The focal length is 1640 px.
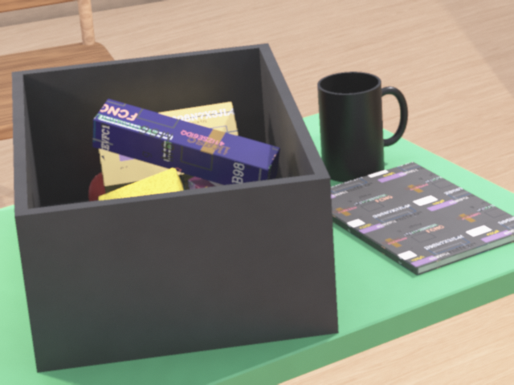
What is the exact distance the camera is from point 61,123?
1.91 meters

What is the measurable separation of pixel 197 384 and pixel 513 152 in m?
2.56

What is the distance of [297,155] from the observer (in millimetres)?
1679

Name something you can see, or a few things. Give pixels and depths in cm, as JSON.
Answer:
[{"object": "box", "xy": [182, 145], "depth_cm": 169.3}, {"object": "book", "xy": [419, 217], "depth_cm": 183.3}]

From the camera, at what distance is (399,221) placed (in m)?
1.83

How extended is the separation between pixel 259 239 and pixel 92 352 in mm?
199

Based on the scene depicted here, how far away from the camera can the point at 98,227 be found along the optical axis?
1.54m

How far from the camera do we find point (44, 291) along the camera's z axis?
1.56m

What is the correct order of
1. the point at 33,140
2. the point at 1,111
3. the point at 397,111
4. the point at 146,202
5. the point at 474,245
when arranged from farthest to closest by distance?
the point at 397,111
the point at 1,111
the point at 33,140
the point at 474,245
the point at 146,202

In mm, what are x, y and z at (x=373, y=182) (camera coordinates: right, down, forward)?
(138, -12, 1927)

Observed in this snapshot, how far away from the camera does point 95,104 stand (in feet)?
6.25

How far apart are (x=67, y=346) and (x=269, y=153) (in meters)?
0.29

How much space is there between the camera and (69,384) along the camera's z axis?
5.162ft

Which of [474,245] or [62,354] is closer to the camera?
[62,354]

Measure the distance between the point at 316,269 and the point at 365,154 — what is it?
37.3cm

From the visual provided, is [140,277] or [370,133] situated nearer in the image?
[140,277]

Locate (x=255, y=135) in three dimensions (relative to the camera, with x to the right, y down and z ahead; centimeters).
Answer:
(-0.1, -6.8, 195.1)

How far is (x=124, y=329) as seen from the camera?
5.222 feet
